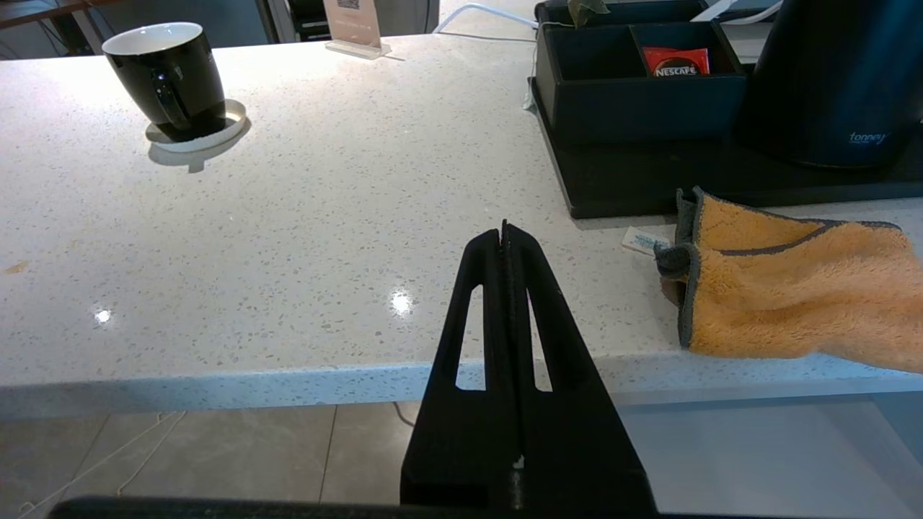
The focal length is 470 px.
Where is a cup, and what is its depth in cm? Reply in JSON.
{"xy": [159, 55], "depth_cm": 41.6}
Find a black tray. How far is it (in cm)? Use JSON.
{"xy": [620, 179], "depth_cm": 36.8}
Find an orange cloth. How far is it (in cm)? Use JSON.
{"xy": [805, 285], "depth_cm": 26.0}
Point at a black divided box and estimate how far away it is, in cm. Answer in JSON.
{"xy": [610, 103], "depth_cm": 38.6}
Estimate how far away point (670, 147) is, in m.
0.405
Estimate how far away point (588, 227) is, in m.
0.328
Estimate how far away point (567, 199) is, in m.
0.349
